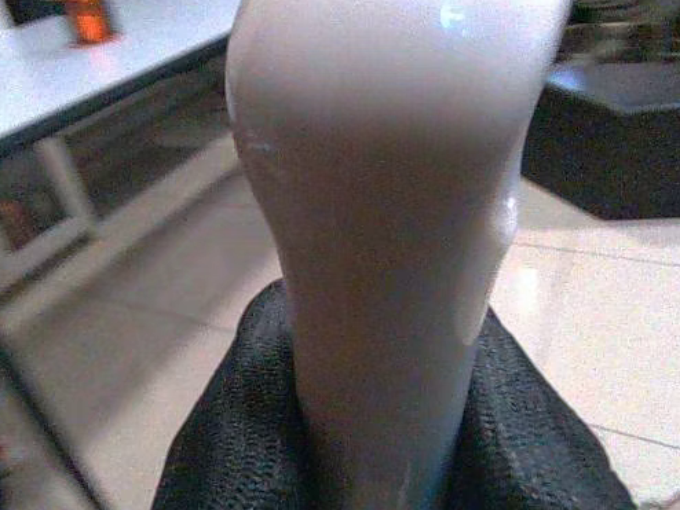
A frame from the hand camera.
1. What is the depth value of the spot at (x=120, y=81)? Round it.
27in
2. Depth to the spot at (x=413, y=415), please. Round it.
2in
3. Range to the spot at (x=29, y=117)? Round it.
23in
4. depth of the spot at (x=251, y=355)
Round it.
3in
